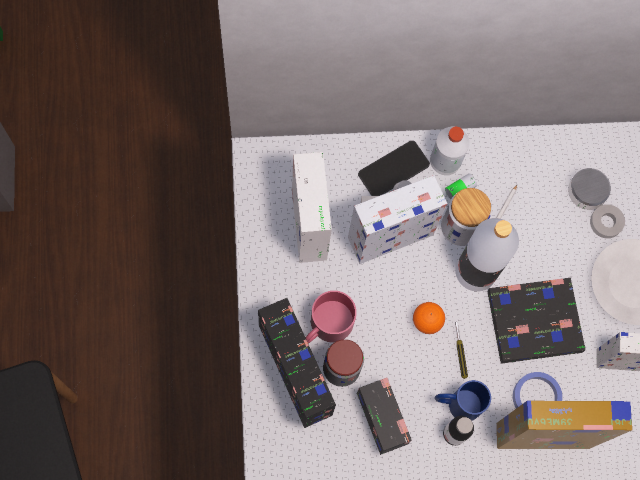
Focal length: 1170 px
Prompt: Would you say the box near (620, 352) lies more than 110 centimetres from where the camera is? True or false?
Response: True

Prompt: Of the spot at pixel (494, 227) and the spot at pixel (143, 71), which has the smaller depth?
Response: spot at pixel (494, 227)

Prompt: Find the depth of the screwdriver near (461, 354). Measure in centimetres. A rough figure will do. Digits only.
Response: 239

Prompt: depth from camera for the bottle near (487, 254)
Measure in centimetres. A rough figure will do. Digits only.
Response: 221

